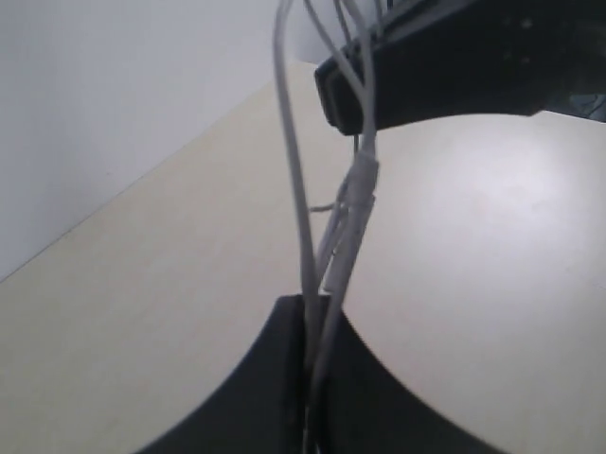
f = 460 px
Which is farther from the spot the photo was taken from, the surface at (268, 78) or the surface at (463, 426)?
The surface at (268, 78)
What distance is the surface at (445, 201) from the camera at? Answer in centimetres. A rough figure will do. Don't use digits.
Sixty-nine centimetres
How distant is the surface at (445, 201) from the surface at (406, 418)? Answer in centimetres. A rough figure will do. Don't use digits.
Sixty-five centimetres
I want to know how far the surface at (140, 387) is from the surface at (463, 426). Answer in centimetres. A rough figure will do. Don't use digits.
Thirty-three centimetres
